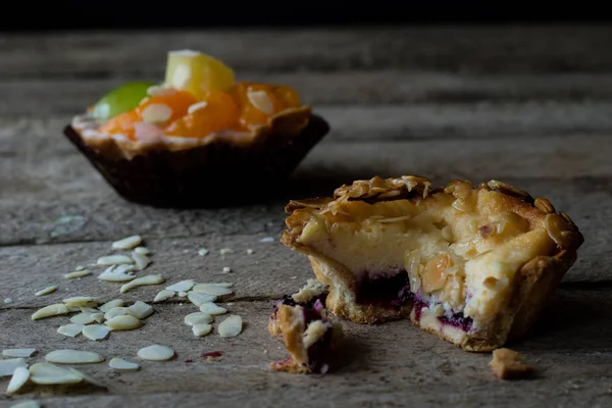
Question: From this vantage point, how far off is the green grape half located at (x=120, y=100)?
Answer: Depth: 0.469 m.

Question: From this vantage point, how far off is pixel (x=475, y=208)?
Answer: Depth: 0.381 m.

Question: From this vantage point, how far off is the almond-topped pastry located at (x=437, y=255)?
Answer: Depth: 0.370 m.

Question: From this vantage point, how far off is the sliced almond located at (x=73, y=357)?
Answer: Depth: 0.358 m.

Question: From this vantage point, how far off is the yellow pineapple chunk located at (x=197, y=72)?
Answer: Depth: 0.458 m.

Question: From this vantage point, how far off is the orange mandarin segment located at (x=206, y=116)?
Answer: Depth: 0.452 m.

